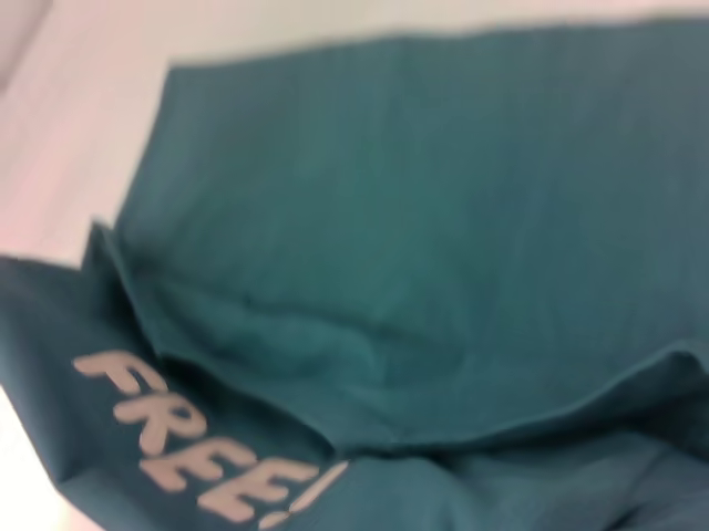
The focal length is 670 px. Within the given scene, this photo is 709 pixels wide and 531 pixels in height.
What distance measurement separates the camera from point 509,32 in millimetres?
456

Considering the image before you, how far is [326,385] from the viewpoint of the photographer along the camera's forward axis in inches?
16.22

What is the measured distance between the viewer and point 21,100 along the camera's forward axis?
823 mm

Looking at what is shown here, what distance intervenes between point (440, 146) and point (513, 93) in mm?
57

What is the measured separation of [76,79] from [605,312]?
0.657 meters

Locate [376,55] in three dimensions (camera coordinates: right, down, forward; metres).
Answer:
(0.012, -0.163, 0.515)

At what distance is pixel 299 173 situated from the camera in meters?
0.508

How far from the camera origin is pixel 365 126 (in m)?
0.491

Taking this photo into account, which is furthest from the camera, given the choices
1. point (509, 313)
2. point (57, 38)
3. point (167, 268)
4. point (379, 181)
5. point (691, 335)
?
point (57, 38)

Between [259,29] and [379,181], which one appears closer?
[379,181]

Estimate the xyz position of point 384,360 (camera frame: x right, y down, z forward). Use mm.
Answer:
(15, 55, 402)

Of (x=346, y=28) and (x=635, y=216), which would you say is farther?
(x=346, y=28)

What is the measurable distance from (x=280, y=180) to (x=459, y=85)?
15.1 cm

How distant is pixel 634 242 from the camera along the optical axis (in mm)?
354

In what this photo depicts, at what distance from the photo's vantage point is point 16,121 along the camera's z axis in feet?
2.651

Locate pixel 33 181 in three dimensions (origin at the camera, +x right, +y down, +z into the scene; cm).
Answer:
(-35.1, -9.3, 72.9)

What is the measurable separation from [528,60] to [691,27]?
0.095 metres

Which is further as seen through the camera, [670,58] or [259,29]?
[259,29]

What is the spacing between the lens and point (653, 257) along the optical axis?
34.6cm

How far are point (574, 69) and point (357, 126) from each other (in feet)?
0.513

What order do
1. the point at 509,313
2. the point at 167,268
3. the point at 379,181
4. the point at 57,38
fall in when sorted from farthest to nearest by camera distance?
1. the point at 57,38
2. the point at 167,268
3. the point at 379,181
4. the point at 509,313

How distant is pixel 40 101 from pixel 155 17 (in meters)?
0.185

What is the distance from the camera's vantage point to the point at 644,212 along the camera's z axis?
35.7 centimetres
